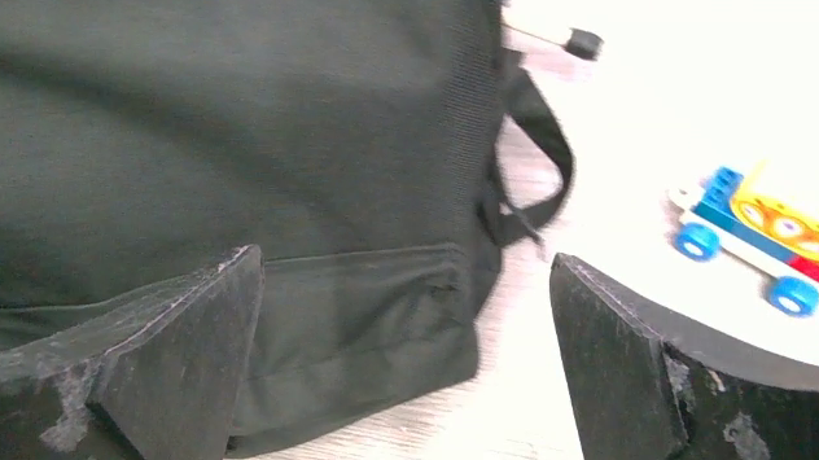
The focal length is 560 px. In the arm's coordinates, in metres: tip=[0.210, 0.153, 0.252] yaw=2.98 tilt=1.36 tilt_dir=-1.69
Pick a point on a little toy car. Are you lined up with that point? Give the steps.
Little toy car: pixel (769, 233)
Where the gripper would land if lowered straight down: (471, 398)
Offset right in the image: about 0.186 m
Offset up in the image: about 0.084 m
Image right, in the arm's axes = (cos(yaw), sin(yaw)) = (cos(2.98), sin(2.98)) = (-0.987, 0.161)
Image up, in the arm's axes = (-sin(yaw), cos(yaw)) = (-0.161, -0.987)
Move = offset right * image right + offset up * image up = 0.186 * (-0.987, 0.161) + 0.084 * (-0.161, -0.987) = (-0.197, -0.053) m
New position = tip + move = (0.210, 0.153) + (-0.197, -0.053) = (0.013, 0.100) m
Length of the move = sqrt((-0.197)^2 + (-0.053)^2) = 0.204 m
Lined up (within 0.02 m)? 0.204 >= 0.02, so no
